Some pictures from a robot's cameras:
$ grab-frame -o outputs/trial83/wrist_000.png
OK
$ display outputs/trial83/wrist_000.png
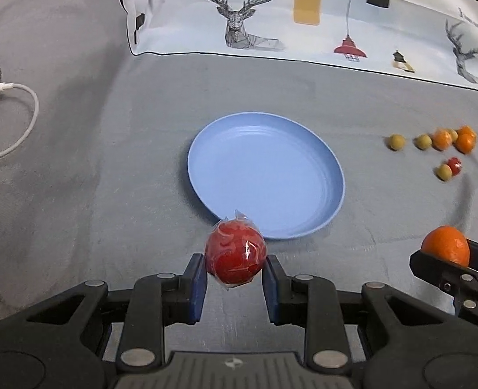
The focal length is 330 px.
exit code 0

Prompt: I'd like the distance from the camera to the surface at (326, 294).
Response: 92 millimetres

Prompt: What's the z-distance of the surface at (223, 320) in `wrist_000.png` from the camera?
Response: 319 millimetres

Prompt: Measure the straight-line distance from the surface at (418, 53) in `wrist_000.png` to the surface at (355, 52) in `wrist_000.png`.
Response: 195 millimetres

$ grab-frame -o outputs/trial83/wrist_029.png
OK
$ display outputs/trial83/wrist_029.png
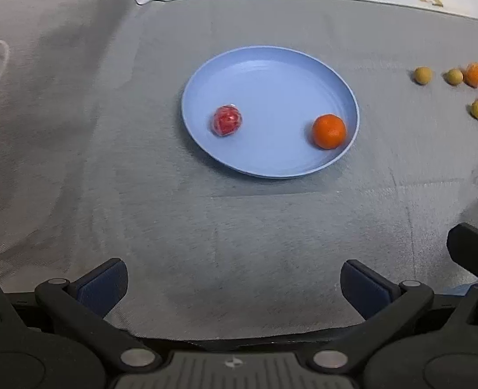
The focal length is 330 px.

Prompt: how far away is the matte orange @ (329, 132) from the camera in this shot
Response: 340 millimetres

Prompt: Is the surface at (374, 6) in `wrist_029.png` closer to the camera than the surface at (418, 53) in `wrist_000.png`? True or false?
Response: true

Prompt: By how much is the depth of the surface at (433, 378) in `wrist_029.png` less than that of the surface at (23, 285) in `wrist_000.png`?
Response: 171 millimetres

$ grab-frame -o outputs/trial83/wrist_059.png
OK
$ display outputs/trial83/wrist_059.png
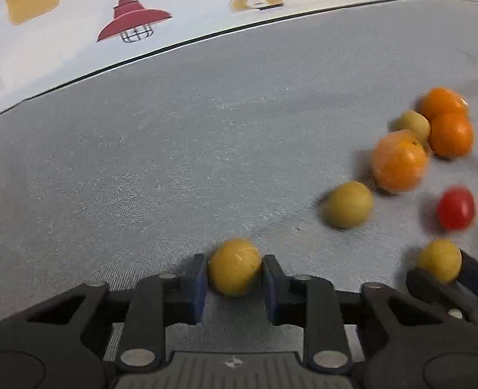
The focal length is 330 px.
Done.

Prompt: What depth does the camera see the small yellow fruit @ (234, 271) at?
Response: 145 millimetres

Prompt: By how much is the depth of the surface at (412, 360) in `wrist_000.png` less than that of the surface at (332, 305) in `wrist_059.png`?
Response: 29 millimetres

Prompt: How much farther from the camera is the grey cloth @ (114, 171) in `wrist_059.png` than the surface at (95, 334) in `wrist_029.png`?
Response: 137 millimetres

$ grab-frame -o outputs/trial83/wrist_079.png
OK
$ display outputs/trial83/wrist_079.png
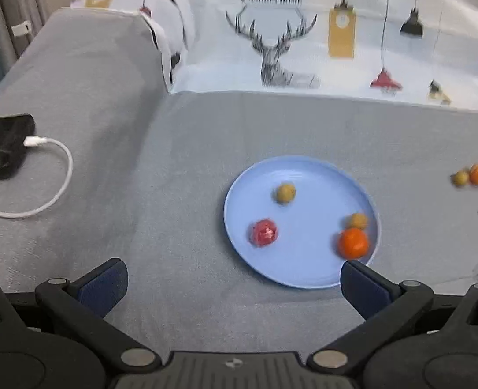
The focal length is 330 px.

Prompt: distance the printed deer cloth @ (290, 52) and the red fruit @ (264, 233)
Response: 451 millimetres

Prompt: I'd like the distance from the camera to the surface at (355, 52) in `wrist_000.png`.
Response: 667 millimetres

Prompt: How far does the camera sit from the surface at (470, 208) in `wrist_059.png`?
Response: 172 millimetres

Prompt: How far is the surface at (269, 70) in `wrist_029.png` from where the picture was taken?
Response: 406 millimetres

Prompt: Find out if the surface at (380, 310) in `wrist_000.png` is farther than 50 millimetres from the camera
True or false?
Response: true

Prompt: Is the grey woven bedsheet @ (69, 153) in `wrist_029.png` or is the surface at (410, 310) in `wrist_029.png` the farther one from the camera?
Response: the grey woven bedsheet @ (69, 153) in `wrist_029.png`

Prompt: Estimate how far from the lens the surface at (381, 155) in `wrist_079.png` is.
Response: 518 millimetres

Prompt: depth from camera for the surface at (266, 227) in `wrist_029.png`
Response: 316 millimetres

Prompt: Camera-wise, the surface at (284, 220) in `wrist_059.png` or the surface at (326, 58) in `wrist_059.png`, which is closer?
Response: the surface at (284, 220) in `wrist_059.png`

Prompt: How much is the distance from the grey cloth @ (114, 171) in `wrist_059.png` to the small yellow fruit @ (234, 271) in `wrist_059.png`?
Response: 110 millimetres

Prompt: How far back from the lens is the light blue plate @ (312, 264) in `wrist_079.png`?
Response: 387 millimetres

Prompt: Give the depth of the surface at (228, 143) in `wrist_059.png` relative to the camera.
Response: 218 millimetres

